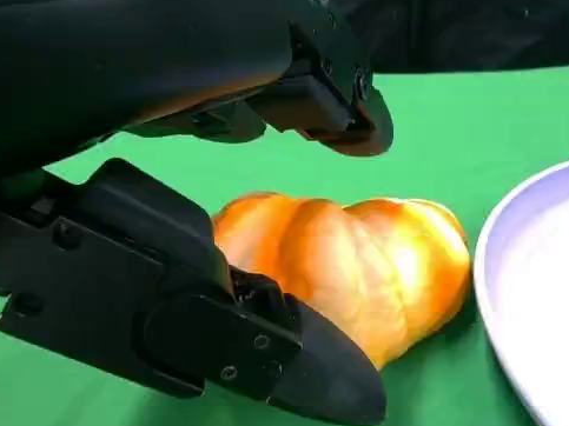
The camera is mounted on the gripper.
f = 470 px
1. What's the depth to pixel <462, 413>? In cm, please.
It's roughly 13.6 cm from the lens.
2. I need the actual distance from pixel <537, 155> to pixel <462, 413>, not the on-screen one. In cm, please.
Around 18.1 cm.
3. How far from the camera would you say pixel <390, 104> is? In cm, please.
It's about 36.7 cm away.
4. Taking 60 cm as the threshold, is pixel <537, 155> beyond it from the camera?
No.
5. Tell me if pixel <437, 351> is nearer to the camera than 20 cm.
Yes.
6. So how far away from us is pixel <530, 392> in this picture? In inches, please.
I'd say 4.3 in.
